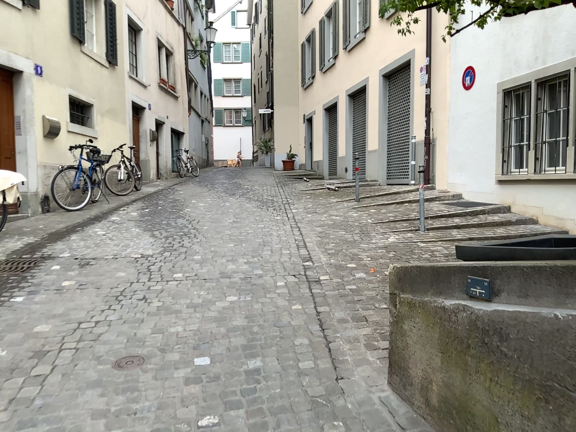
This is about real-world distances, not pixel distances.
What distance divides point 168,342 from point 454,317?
5.82 ft

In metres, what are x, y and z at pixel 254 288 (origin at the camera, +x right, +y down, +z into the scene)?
(-0.24, 0.59, 3.95)

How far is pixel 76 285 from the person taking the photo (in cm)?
405

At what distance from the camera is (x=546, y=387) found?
156 centimetres

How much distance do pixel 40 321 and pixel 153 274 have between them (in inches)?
46.4

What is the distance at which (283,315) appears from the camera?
11.0 feet

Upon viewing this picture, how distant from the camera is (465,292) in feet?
6.02

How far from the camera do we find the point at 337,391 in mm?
2367

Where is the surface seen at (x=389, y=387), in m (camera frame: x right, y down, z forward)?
(0.53, 0.85, 2.38)

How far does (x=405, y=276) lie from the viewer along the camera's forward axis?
2283mm

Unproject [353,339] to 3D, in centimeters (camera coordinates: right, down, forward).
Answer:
(43, 76, 294)

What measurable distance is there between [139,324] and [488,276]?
91.0 inches

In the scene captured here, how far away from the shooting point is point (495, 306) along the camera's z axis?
1.67 metres

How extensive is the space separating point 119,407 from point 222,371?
1.83 feet

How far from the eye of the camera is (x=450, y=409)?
197 cm

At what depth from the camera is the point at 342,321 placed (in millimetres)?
3215

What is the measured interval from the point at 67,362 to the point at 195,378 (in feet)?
2.61
